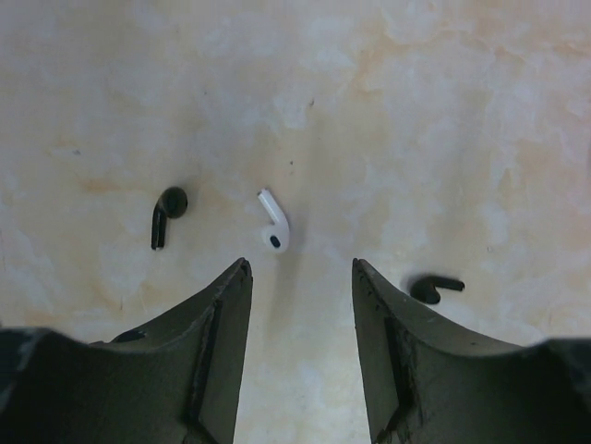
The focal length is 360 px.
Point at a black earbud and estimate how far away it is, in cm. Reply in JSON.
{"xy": [173, 203], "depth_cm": 17.4}
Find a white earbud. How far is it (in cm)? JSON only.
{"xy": [275, 235], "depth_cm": 18.7}
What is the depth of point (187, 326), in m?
0.082
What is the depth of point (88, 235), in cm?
17.5
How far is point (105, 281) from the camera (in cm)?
17.8
